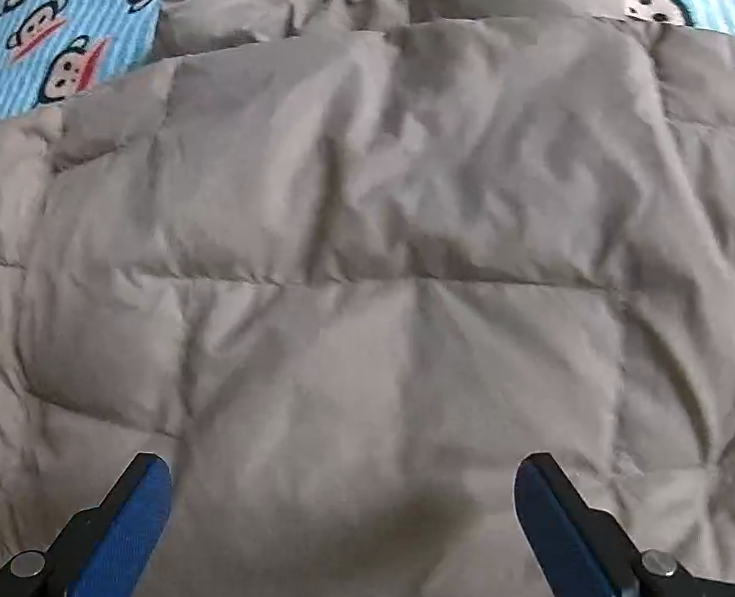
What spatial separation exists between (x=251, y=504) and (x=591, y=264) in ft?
0.427

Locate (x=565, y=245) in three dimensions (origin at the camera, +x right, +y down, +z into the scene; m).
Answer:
(0.059, -0.016, 0.140)

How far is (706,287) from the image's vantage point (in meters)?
0.126

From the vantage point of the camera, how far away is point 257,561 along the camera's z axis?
148 millimetres

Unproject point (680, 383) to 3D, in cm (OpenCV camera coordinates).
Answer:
(9.4, 2.4, 12.7)

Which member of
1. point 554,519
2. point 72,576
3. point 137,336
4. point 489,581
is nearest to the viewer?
point 72,576

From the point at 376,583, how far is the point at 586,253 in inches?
4.66

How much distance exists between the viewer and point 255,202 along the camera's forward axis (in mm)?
164

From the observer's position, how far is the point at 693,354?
0.413 feet

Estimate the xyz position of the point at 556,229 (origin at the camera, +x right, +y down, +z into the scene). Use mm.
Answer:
(56, -21, 141)

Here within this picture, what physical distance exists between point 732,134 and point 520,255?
0.094 m

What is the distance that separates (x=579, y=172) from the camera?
0.461 ft

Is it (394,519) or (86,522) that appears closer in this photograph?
(86,522)

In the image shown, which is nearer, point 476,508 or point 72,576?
point 72,576

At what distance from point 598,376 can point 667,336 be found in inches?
0.98

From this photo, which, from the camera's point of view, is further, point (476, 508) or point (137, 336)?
point (137, 336)

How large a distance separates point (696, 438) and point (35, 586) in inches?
6.63

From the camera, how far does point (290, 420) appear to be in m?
0.151

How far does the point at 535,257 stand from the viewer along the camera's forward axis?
142 mm

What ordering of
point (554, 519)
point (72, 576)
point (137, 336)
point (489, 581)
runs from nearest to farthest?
point (72, 576) < point (554, 519) < point (489, 581) < point (137, 336)

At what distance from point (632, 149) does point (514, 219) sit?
0.047m

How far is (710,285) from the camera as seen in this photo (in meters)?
0.125

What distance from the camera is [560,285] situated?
0.140 metres
